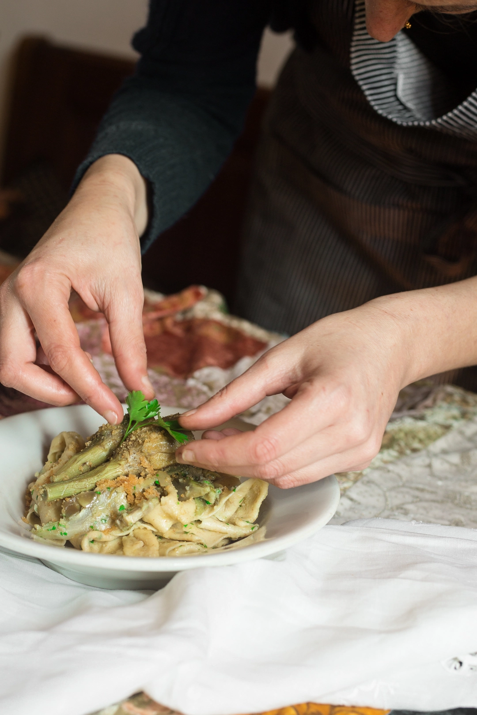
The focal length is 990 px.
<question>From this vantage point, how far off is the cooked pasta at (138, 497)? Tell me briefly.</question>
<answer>Close to 59.1 centimeters.</answer>
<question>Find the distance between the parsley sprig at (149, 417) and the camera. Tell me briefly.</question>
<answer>About 62.9 centimeters from the camera.</answer>
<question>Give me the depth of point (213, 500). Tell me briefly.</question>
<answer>60.6 centimeters from the camera.</answer>
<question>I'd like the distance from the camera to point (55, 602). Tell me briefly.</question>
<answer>About 55.5 centimeters from the camera.</answer>
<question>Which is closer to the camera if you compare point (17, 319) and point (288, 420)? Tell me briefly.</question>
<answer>point (288, 420)</answer>
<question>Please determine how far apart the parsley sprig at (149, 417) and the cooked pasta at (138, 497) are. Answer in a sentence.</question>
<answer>It's about 5.9 centimeters.</answer>
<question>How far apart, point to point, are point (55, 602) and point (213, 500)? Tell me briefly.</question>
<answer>Looks like 11.2 centimeters.</answer>
